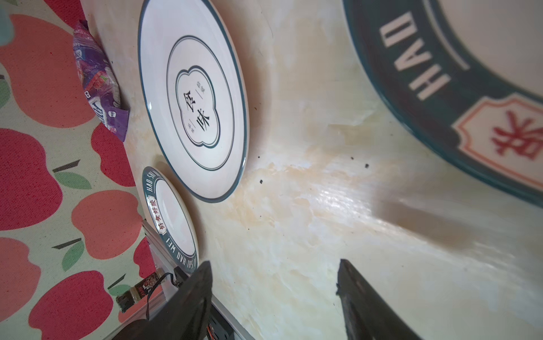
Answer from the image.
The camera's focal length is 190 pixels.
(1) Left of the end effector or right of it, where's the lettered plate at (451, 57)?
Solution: Right, I think.
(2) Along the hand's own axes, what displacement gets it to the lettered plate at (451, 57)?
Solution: Move the gripper 63 mm right, 89 mm up and 14 mm forward.
